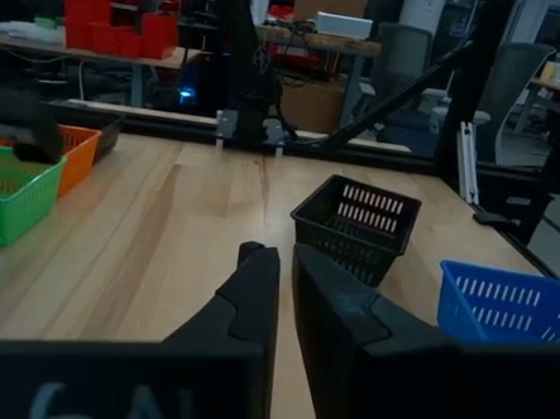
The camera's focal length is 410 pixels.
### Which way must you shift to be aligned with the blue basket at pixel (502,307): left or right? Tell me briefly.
Confirmed: right.

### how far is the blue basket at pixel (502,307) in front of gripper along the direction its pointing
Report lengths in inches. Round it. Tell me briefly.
Around 9in to go.

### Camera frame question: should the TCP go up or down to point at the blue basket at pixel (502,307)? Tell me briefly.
Down, in the image.

